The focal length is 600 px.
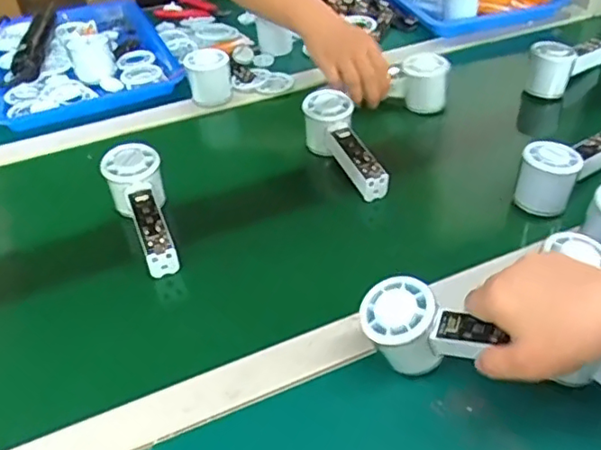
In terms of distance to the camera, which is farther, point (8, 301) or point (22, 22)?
point (22, 22)

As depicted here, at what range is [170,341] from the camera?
1.937 feet

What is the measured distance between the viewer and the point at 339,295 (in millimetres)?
653

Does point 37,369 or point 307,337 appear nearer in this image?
point 307,337

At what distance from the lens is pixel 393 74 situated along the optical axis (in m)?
0.780

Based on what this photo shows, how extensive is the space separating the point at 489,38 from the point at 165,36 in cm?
51.1

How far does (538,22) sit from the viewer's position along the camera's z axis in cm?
96.8

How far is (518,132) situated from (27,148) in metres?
0.643

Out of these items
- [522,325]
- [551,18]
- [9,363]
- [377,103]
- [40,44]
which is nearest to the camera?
[522,325]

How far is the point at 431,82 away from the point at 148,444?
53.6 cm

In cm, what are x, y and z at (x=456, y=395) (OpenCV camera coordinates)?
(12.0, 13.1, 45.5)

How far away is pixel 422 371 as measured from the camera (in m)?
0.465

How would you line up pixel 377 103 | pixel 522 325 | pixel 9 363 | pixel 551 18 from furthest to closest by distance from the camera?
pixel 551 18 → pixel 377 103 → pixel 9 363 → pixel 522 325

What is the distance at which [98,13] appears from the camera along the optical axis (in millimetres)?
1029

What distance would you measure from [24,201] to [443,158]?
1.755ft

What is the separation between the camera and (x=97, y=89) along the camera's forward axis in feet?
2.702

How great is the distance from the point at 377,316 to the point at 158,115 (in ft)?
1.548

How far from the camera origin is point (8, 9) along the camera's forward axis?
257.0cm

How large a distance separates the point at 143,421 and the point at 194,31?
66.1cm

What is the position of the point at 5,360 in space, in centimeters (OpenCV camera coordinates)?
(-26.1, 12.1, 54.8)

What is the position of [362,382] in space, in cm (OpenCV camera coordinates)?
(4.9, 12.4, 46.9)

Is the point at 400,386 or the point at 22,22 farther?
the point at 22,22

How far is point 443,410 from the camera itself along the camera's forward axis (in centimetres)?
45.7
